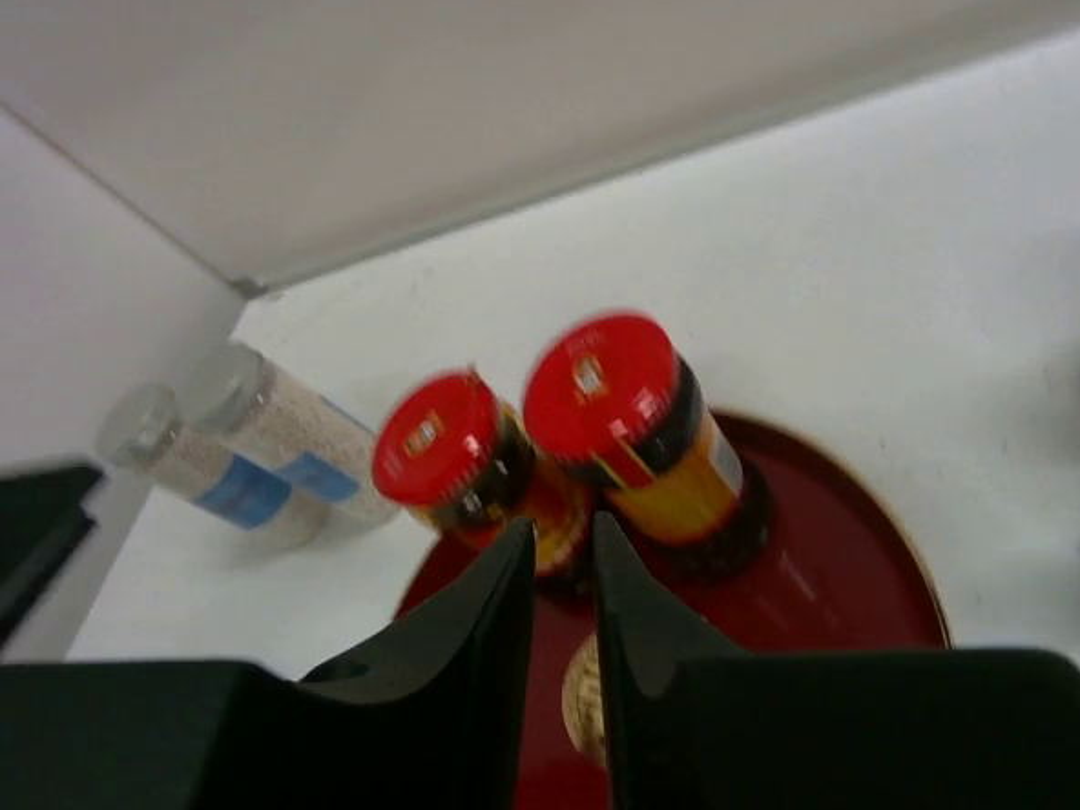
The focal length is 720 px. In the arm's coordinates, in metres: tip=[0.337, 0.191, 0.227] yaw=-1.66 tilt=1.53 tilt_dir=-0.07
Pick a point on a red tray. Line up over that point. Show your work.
Red tray: pixel (836, 581)
Going straight down, the gripper lands at: (835, 749)
Offset right in the image ≈ 0.017 m
Offset up in the image ≈ 0.070 m
Image right, in the arm's axes = (cos(yaw), sin(yaw)) = (cos(-1.66), sin(-1.66)) = (-0.089, -0.996)
Image up, in the arm's axes = (-sin(yaw), cos(yaw)) = (0.996, -0.089)
Move = offset right × image right + offset up × image up = 0.017 × (-0.089, -0.996) + 0.070 × (0.996, -0.089) = (0.068, -0.023) m
Target = tip + move = (0.337, 0.191) + (0.068, -0.023) = (0.405, 0.168) m
Distance to move = √(0.068² + (-0.023)²) = 0.072 m
Already lined up (within 0.02 m)? 0.072 ≥ 0.02, so no
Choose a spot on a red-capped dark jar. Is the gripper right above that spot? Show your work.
Red-capped dark jar: pixel (613, 407)
Going straight down, the gripper lands at: (835, 749)
Offset right in the image ≈ -0.022 m
Offset up in the image ≈ 0.092 m
Image right, in the arm's axes = (cos(yaw), sin(yaw)) = (cos(-1.66), sin(-1.66)) = (-0.089, -0.996)
Image up, in the arm's axes = (-sin(yaw), cos(yaw)) = (0.996, -0.089)
Move = offset right × image right + offset up × image up = -0.022 × (-0.089, -0.996) + 0.092 × (0.996, -0.089) = (0.094, 0.014) m
Target = tip + move = (0.337, 0.191) + (0.094, 0.014) = (0.431, 0.205) m
Distance to move = √(0.094² + 0.014²) = 0.095 m
Lined up (within 0.02 m)? 0.095 ≥ 0.02, so no
